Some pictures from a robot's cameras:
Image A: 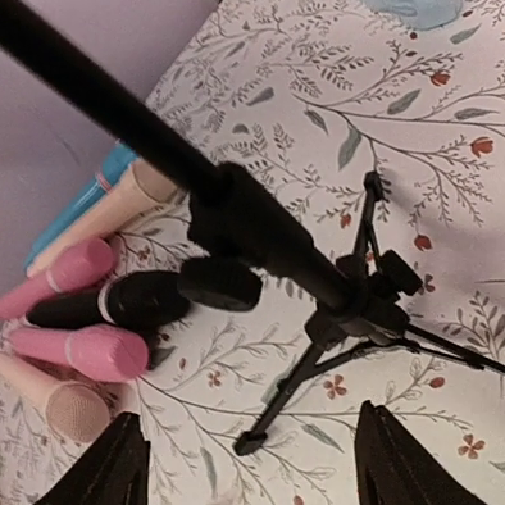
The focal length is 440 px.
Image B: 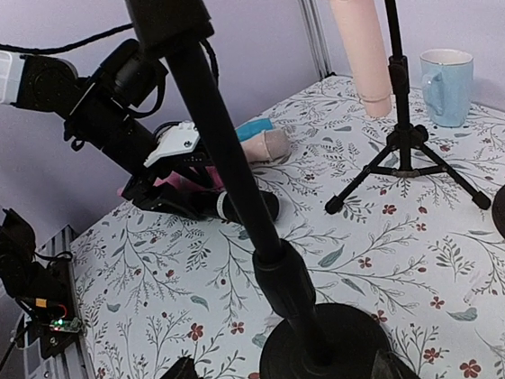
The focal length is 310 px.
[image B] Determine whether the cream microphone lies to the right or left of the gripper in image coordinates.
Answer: right
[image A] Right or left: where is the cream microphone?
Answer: left
